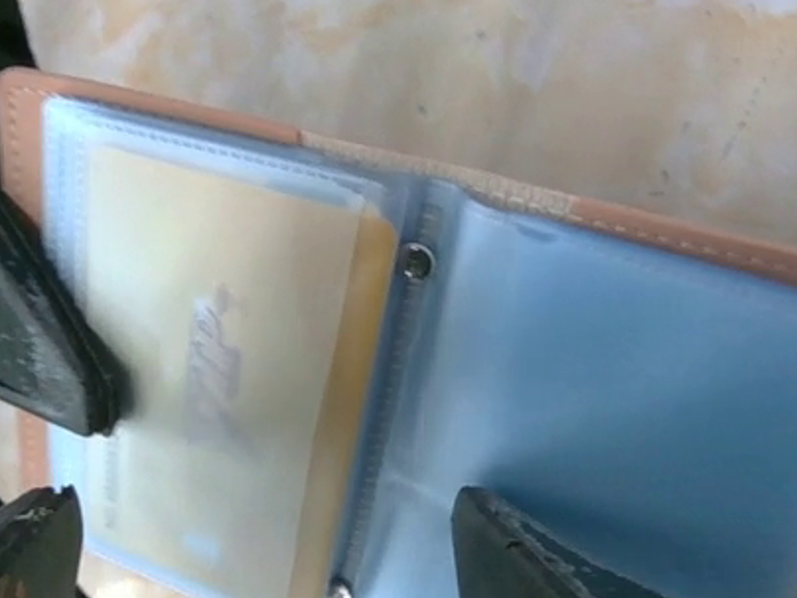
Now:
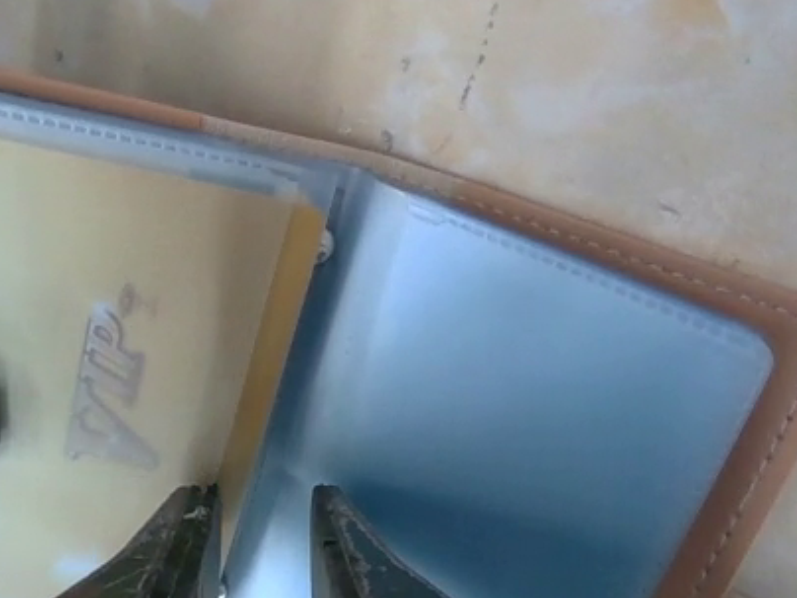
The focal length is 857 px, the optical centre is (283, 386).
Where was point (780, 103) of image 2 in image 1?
out of view
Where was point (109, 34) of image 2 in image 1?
[464, 97]
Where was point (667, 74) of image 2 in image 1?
out of view
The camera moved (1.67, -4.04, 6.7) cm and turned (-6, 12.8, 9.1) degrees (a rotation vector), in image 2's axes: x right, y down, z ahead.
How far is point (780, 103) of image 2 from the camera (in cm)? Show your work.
Match in image 1: out of view, so can't triangulate
Depth by eye ≈ 11.0 cm
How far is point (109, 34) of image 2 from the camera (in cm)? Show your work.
Match in image 1: (464, 97)
Lens distortion: small
Without the rotation = (464, 97) rotated by (6, -12.8, -9.1) degrees = (218, -12)
Disparity in x = 218 - 109 = 109 px
Pixels from centre = 218 - 283 = -65 px
Depth = (focal length * move right - pixels from centre * move ahead) / disparity = (857 * 1.67 - (-65) * 6.7) / 109 = (1431.19 - (-435.5)) / 109 = 1866.69 / 109 = 17.1 cm
